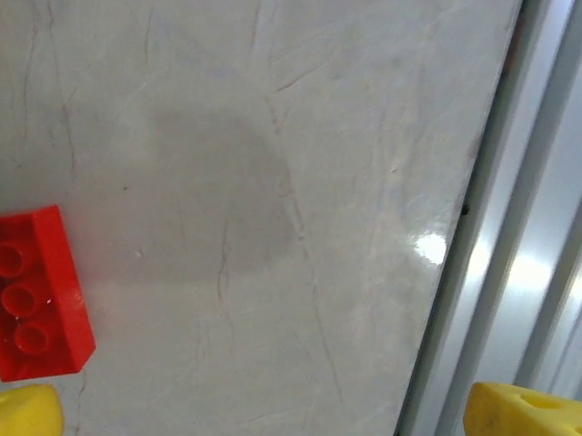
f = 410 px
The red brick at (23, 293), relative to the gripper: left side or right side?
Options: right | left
left
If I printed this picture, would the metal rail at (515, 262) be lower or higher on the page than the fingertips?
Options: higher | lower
higher
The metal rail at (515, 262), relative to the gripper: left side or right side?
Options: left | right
right
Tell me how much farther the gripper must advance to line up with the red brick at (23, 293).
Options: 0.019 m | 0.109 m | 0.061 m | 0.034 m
0.061 m
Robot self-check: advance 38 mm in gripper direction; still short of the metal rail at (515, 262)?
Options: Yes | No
Yes
